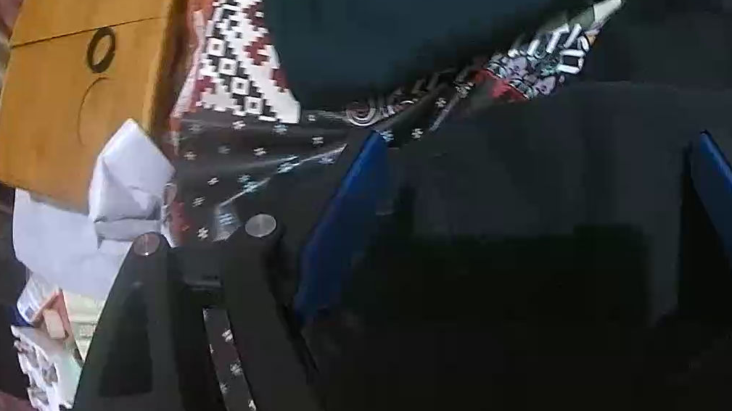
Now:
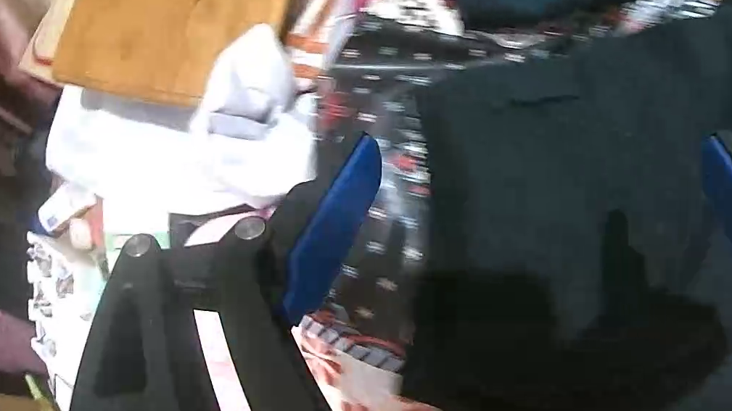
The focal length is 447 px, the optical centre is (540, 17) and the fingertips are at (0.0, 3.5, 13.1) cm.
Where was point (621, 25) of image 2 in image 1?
[484, 85]
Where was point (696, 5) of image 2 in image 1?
[576, 53]
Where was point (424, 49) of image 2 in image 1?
[260, 143]
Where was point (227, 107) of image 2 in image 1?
[110, 214]
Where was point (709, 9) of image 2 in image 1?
[583, 60]
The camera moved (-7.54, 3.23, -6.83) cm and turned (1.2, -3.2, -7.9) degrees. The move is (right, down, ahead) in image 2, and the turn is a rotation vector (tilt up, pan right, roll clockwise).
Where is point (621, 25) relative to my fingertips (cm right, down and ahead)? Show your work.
Same point in image 1: (484, 85)
Lens distortion: small
Without the rotation = (484, 85) rotated by (-1.2, 3.2, 7.9) degrees = (500, 88)
Parallax in x = 500 - 621 = -121 px
Pixels from centre = 500 - 540 = -40 px
Depth = (focal length · move right - pixels from centre · move ahead) / parallax = (447 · (-7.54) - (-40) · (-6.83)) / (-121) = (-3370.38 - 273.2) / (-121) = -3643.58 / (-121) = 30.1 cm
Right of the camera = (x - centre x) · depth / focal length = (621 - 540) · 30.1 / 447 = 5.5 cm
Down from the camera = (y - centre y) · depth / focal length = (25 - 17) · 30.1 / 447 = 0.5 cm
From the fingertips = (right, down, depth) - fingertips = (5.5, 0.5, 30.1) - (0.0, 3.5, 13.1) = (5.5, -3.0, 17.0) cm
Between the fingers? no
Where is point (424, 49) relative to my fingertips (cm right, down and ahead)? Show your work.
Same point in image 1: (260, 143)
Lens distortion: too large to triangulate
Depth by eye ≈ 27.6 cm
Right of the camera = (x - centre x) · depth / focal length = (424 - 540) · 27.6 / 447 = -7.2 cm
Down from the camera = (y - centre y) · depth / focal length = (49 - 17) · 27.6 / 447 = 2.0 cm
From the fingertips = (right, down, depth) - fingertips = (-7.2, 2.0, 27.6) - (0.0, 3.5, 13.1) = (-7.2, -1.5, 14.5) cm
Between the fingers? no
